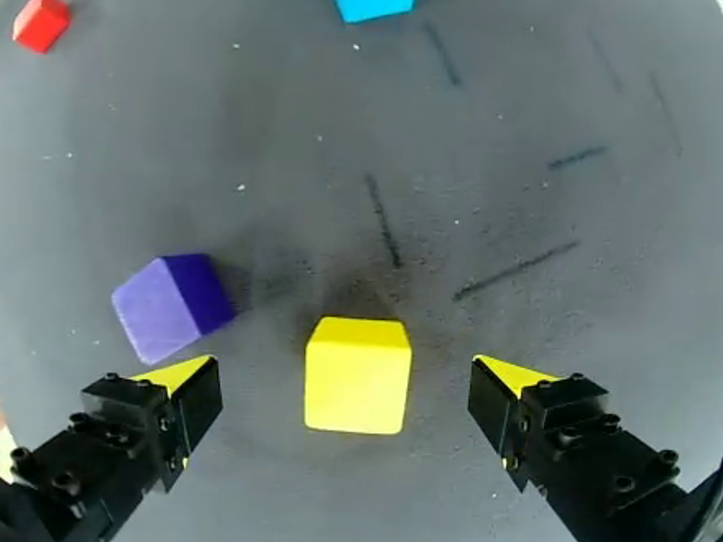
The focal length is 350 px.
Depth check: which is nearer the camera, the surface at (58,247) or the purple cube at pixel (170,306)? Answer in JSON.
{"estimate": "purple cube at pixel (170,306)"}

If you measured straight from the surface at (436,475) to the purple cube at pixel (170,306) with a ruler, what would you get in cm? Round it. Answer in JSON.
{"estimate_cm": 13}

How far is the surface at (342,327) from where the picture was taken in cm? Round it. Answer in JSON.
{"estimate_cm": 11}

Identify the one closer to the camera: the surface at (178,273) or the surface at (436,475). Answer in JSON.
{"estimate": "surface at (178,273)"}

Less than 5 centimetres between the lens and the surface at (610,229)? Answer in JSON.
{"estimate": false}

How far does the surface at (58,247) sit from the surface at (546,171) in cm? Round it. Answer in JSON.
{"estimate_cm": 24}

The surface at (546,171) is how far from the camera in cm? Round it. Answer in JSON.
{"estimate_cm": 12}

